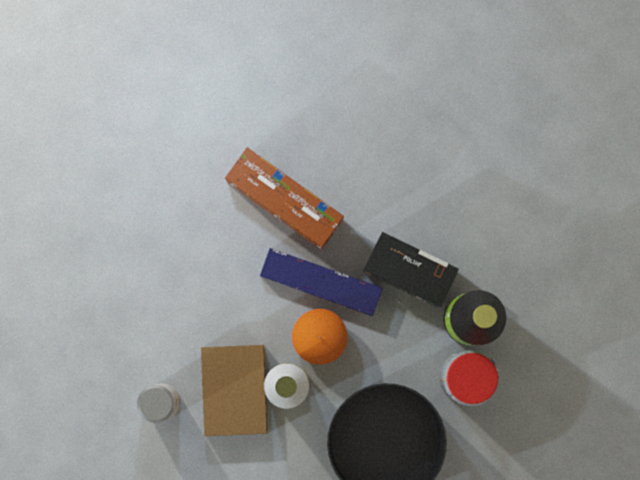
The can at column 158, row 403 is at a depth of two hundred ninety-four centimetres.
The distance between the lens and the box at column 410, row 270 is three hundred one centimetres.
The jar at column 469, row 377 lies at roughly two hundred ninety-four centimetres from the camera.
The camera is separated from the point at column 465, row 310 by two hundred eighty-six centimetres.
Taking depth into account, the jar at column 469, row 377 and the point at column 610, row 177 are thirty-nine centimetres apart.
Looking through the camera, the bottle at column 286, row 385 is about two hundred eighty-eight centimetres away.
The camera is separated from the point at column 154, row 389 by two hundred ninety-four centimetres.
